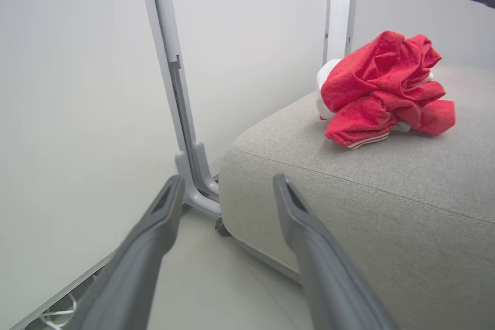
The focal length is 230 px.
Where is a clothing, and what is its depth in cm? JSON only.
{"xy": [384, 90], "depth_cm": 33.2}
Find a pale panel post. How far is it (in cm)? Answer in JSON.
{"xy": [183, 119], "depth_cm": 69.2}
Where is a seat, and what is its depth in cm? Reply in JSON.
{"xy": [407, 190], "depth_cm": 29.8}
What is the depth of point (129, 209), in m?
0.616
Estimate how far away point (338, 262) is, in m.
0.059
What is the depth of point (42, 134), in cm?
42.5
